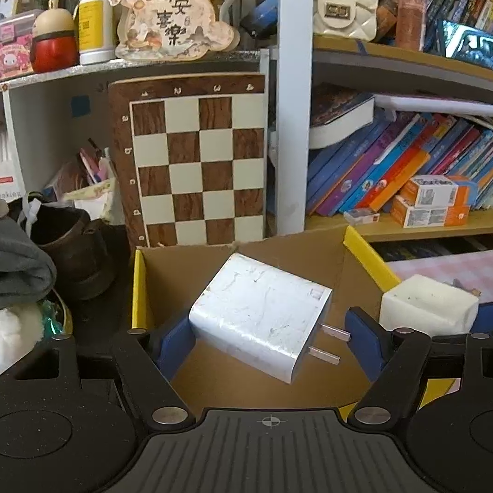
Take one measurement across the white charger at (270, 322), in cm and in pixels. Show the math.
Actual span ≈ 4.2 cm
Edges: (251, 365), (292, 274)
Apparent span = √((292 - 251)² + (365 - 274)²) = 100 px
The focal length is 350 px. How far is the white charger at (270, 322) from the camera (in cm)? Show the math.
Distance from the camera = focal length · actual span / apparent span = 350 · 4.2 / 100 = 14.7 cm
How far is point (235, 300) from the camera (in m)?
0.14
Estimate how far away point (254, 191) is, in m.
0.35
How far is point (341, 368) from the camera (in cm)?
35.4
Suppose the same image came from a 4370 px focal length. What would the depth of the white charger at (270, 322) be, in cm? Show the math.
Distance from the camera = focal length · actual span / apparent span = 4370 · 4.2 / 100 = 183.5 cm
